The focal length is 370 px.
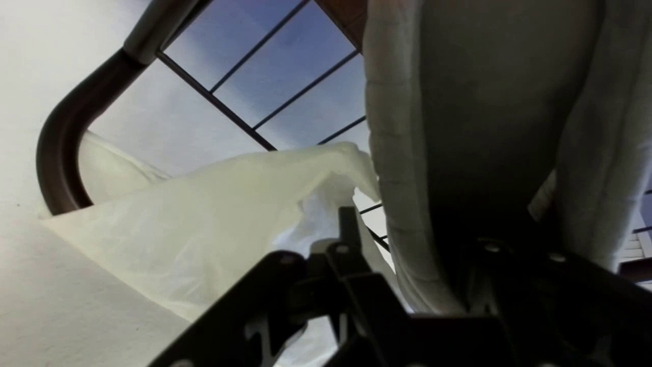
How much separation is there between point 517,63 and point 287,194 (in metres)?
0.103

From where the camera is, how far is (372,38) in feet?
0.364

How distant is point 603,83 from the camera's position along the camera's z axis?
11.5cm

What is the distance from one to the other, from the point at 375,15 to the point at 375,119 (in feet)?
0.102

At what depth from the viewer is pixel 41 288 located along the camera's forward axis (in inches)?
14.91

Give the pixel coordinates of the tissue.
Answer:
[219,213]

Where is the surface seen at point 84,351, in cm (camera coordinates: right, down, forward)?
(-25.3, 17.2, 38.9)

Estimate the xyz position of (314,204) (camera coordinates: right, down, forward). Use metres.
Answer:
(-0.007, 0.008, 0.170)

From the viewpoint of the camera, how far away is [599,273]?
111mm

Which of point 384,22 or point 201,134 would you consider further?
point 201,134

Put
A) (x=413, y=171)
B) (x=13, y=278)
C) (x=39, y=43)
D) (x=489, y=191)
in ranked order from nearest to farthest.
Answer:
(x=413, y=171)
(x=489, y=191)
(x=13, y=278)
(x=39, y=43)

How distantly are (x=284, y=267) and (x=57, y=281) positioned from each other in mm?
392

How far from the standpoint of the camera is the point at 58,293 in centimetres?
38.8

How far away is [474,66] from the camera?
4.97 inches

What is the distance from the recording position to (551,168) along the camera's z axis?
152mm

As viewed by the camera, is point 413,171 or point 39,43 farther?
point 39,43

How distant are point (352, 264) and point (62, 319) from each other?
0.401 metres

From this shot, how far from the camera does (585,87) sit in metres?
0.122
